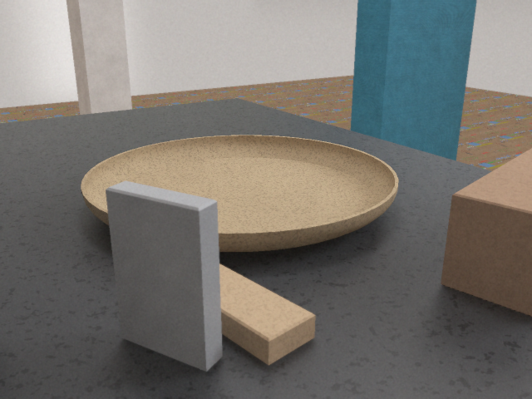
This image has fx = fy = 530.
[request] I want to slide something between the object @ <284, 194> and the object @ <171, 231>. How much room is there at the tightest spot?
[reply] 2 inches
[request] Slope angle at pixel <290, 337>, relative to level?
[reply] 90 degrees
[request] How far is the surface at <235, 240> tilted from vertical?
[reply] 12 degrees
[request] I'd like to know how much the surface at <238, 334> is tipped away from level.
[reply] 90 degrees
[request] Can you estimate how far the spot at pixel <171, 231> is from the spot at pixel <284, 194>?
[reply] 7 inches
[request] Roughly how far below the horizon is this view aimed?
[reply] 20 degrees
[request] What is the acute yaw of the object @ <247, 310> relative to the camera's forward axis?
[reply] 43 degrees
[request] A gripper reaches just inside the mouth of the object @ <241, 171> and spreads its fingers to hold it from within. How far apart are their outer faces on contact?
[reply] 8 inches
